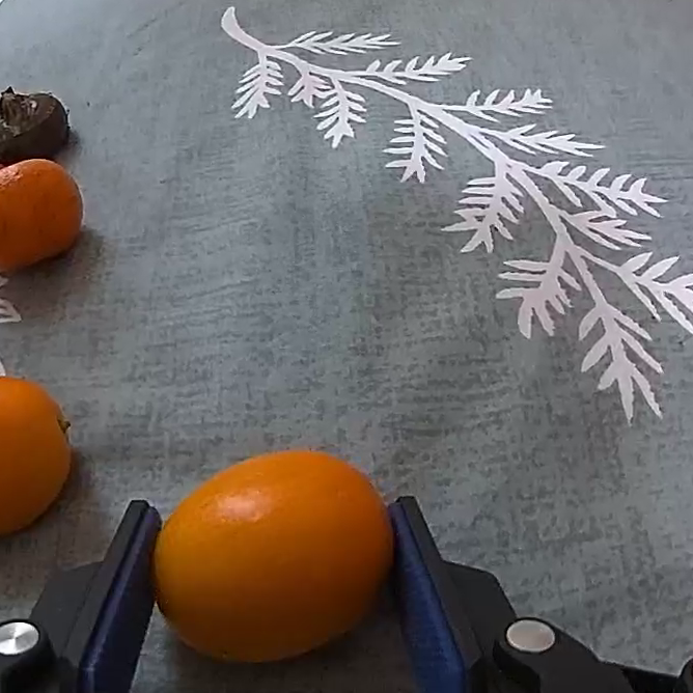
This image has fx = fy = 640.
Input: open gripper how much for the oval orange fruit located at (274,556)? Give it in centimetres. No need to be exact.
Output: It measures about 4 cm.
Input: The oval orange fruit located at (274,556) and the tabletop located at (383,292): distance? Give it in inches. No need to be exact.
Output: About 4 in apart.
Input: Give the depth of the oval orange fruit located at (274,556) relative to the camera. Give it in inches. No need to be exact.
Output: Roughly 4 in from the viewpoint.
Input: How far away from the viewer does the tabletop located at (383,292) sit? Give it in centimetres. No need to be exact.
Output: That's 17 cm.
